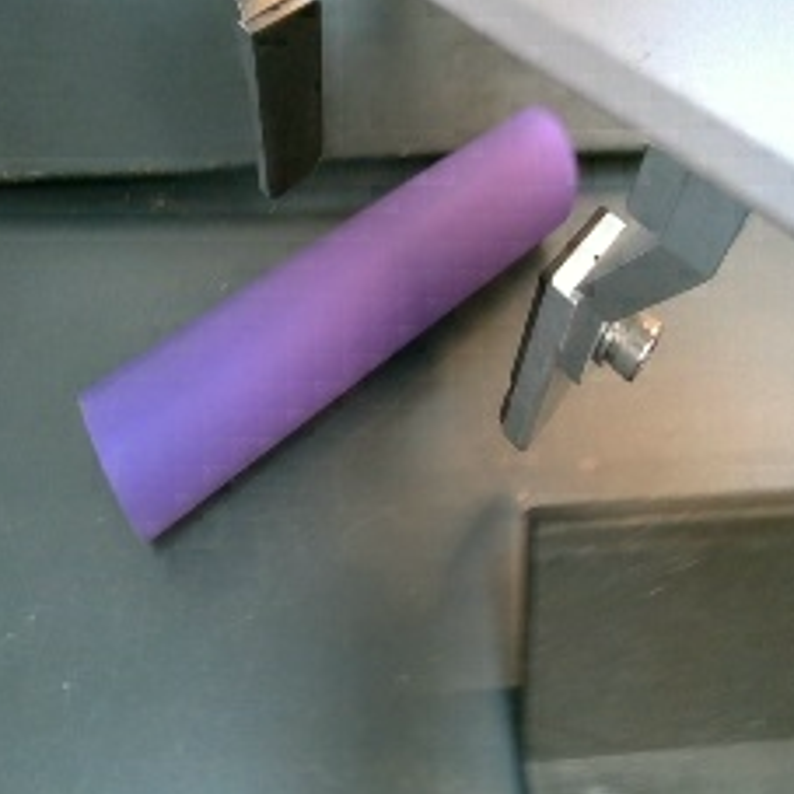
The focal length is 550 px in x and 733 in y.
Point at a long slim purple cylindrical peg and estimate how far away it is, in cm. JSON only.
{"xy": [176, 424], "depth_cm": 12.6}
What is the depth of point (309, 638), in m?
0.133
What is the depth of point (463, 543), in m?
0.143
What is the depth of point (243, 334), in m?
0.134
